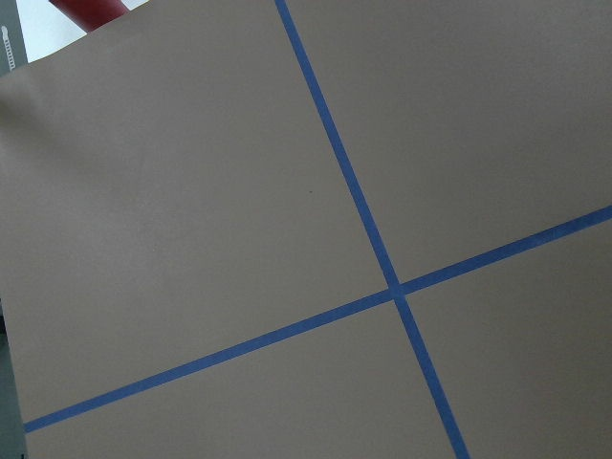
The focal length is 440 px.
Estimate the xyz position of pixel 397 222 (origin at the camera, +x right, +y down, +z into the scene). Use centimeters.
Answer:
(7.9, -0.9, 38.8)

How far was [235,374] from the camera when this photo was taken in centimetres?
40.1

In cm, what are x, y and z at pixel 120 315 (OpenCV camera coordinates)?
(-18.4, 8.2, 43.9)

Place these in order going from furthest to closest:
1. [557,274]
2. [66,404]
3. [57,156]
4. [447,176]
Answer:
1. [57,156]
2. [66,404]
3. [447,176]
4. [557,274]

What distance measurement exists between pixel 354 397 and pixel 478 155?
23.1cm

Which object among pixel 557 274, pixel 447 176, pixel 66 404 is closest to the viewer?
pixel 557 274

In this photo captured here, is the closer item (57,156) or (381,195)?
(381,195)

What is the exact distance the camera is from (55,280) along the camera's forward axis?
46.3 centimetres

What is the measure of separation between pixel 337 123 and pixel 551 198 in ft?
0.636

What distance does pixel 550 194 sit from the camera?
0.362 m

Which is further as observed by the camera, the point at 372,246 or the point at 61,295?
the point at 61,295

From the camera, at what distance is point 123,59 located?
1.606 feet

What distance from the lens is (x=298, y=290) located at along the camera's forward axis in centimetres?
39.9

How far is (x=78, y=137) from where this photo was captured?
1.596ft

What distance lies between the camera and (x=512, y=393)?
345 millimetres

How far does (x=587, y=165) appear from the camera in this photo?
0.359 metres

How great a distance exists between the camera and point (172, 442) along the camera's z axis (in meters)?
0.404

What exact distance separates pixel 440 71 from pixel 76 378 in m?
0.455

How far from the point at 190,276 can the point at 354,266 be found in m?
0.158

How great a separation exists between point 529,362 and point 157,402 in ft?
1.065

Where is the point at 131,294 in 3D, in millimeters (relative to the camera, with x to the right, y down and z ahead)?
(-173, 61, 439)

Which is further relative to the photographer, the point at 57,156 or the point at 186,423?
the point at 57,156

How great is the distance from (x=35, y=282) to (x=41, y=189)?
10.1 centimetres
